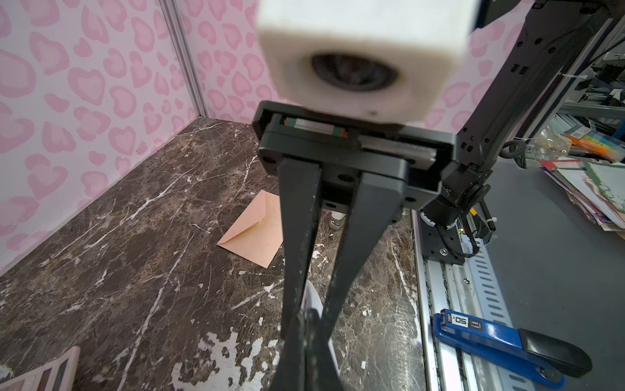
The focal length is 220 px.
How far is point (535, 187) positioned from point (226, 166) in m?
0.770

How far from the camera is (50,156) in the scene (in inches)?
16.89

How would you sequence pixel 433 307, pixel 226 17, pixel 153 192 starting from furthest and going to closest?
pixel 226 17
pixel 153 192
pixel 433 307

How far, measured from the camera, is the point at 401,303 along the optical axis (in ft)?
1.197

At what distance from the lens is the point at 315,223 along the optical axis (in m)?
0.114

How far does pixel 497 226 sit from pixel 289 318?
1.772ft

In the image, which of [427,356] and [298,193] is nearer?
[298,193]

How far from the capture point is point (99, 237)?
1.390 ft

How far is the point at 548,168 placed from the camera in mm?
576

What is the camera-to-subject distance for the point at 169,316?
13.12 inches

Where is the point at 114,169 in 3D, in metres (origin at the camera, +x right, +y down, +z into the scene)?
(-0.517, -0.064, 0.553)

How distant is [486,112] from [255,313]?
440 millimetres

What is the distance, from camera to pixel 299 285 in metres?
0.100

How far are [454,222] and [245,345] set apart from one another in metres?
0.432

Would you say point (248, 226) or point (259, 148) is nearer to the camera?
point (259, 148)

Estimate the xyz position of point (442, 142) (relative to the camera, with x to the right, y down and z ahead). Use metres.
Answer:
(0.059, -0.022, 0.102)

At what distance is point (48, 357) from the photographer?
290mm

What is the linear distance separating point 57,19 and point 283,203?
66.1 centimetres

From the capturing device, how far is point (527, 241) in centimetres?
44.7

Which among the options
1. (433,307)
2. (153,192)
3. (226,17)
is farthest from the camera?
(226,17)

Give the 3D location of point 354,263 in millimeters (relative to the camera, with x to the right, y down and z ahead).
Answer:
(18, 28, 97)

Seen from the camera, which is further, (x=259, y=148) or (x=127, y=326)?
(x=127, y=326)

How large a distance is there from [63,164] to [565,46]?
83.7 centimetres
